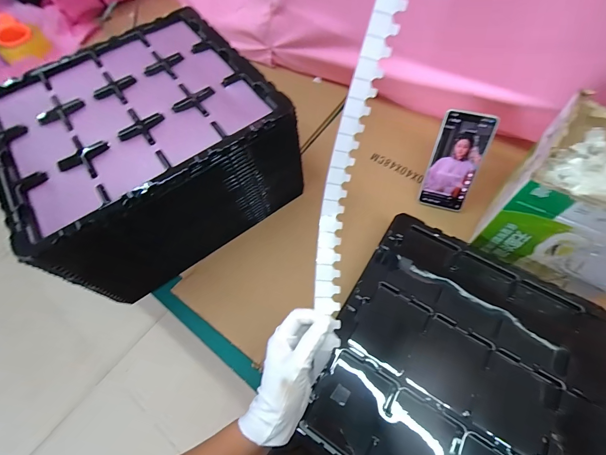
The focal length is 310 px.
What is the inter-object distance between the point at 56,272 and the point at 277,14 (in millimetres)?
606

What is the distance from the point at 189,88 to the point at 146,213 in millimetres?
204

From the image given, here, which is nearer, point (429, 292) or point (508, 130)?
point (429, 292)

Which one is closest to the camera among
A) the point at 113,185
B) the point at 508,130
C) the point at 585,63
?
the point at 113,185

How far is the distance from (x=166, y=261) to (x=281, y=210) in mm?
211

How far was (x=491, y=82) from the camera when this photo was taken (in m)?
0.53

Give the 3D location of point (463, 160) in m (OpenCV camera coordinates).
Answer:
(0.265, -0.111, 0.506)

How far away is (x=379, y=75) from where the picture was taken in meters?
0.33

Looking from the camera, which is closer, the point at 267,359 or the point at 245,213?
the point at 267,359

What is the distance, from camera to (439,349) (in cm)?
40.5

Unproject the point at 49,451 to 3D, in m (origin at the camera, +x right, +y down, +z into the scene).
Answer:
(-0.850, 0.752, 1.074)

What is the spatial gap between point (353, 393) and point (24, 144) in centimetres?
53.0

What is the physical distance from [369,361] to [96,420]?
4.023 ft

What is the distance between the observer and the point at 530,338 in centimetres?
39.1

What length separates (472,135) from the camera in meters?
0.48

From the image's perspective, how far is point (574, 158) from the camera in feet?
1.36

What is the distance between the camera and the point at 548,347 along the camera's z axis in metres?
0.39

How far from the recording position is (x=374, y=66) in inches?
12.64

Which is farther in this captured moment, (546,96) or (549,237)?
(546,96)

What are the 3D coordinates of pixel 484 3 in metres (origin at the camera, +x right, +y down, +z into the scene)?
(0.277, -0.340, 0.464)

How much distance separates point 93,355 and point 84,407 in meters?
0.20

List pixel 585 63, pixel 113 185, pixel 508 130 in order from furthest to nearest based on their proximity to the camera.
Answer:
pixel 508 130
pixel 585 63
pixel 113 185

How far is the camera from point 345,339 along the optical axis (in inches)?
16.25
